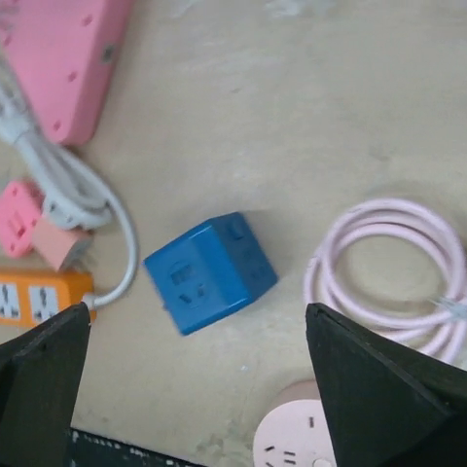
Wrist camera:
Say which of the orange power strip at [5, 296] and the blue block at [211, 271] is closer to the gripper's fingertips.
blue block
